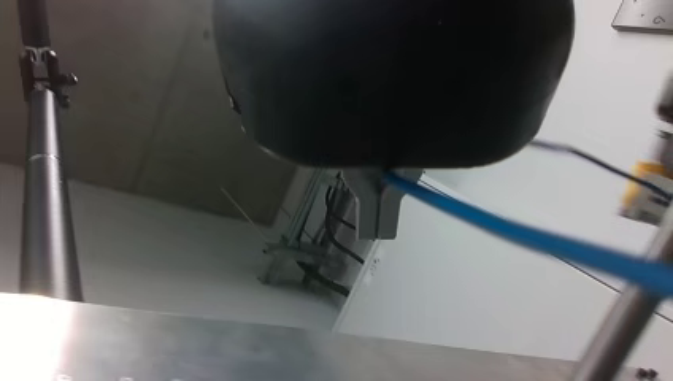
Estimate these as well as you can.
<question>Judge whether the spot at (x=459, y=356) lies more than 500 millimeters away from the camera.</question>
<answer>no</answer>
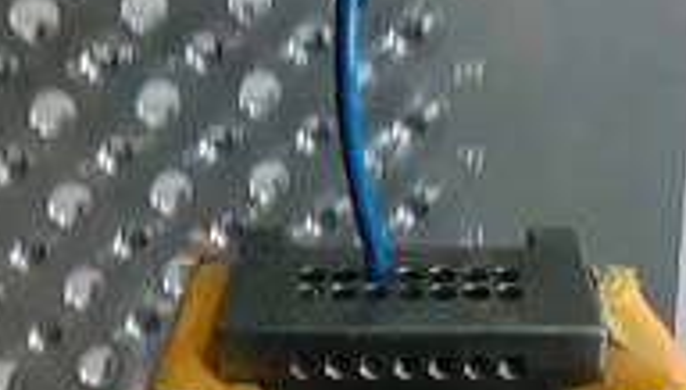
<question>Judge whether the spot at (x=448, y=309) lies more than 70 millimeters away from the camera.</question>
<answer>yes</answer>
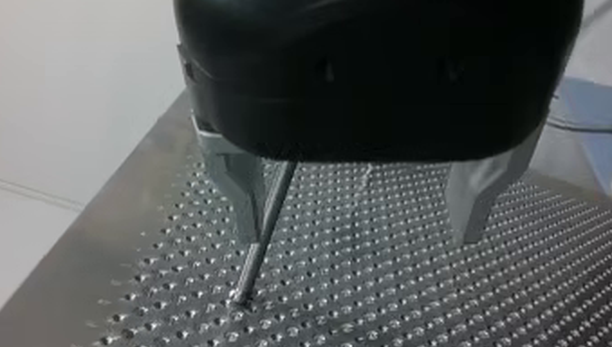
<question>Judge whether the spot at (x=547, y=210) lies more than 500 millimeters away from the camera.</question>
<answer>yes</answer>
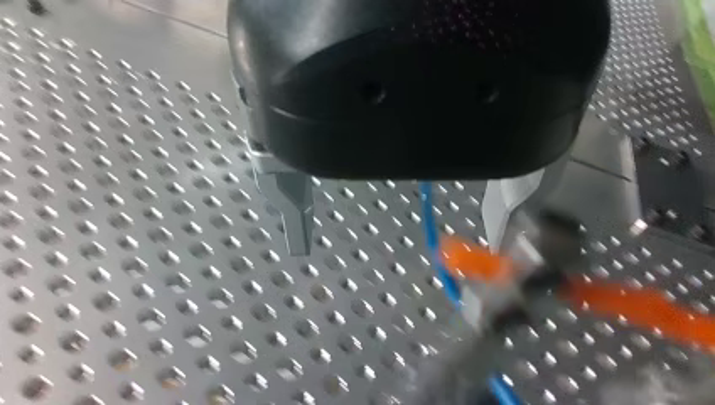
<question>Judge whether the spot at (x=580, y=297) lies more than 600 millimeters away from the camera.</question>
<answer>no</answer>
